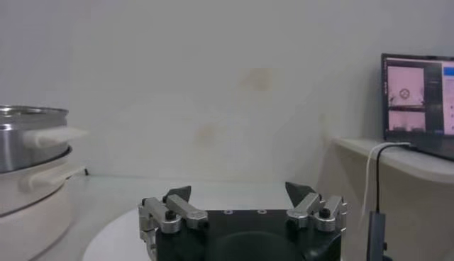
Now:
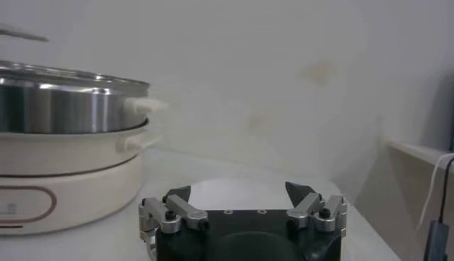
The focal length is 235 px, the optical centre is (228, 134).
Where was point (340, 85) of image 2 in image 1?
[279, 90]
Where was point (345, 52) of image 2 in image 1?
[279, 58]
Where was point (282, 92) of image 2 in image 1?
[225, 103]
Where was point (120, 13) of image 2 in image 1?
[46, 39]
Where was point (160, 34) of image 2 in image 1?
[92, 57]
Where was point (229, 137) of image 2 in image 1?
[178, 154]
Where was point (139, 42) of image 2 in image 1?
[70, 68]
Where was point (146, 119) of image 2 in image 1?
[68, 148]
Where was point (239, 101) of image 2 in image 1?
[183, 117]
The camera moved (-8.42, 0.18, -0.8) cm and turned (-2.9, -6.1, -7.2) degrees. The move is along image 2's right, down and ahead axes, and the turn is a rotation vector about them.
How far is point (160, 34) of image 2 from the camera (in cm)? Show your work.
Same point in image 1: (92, 57)
Lens distortion: small
Without the rotation = (92, 57) rotated by (2.9, 6.1, 7.2) degrees = (132, 33)
Parallax in x = 132 - 160 = -28 px
Pixels from centre = 132 - 228 = -96 px
Depth = (focal length * move right - pixels from centre * move ahead) / parallax = (235 * (-8.42) - (-96) * (-0.8)) / (-28) = (-1978.7 - 76.8) / (-28) = -2055.5 / (-28) = 73.4 cm
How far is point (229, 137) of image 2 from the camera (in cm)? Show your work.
Same point in image 1: (178, 154)
Lens distortion: small
Without the rotation = (178, 154) rotated by (2.9, 6.1, 7.2) degrees = (202, 137)
Parallax in x = 202 - 229 = -27 px
Pixels from centre = 202 - 228 = -26 px
Depth = (focal length * move right - pixels from centre * move ahead) / parallax = (235 * (-8.42) - (-26) * (-0.8)) / (-27) = (-1978.7 - 20.8) / (-27) = -1999.5 / (-27) = 74.1 cm
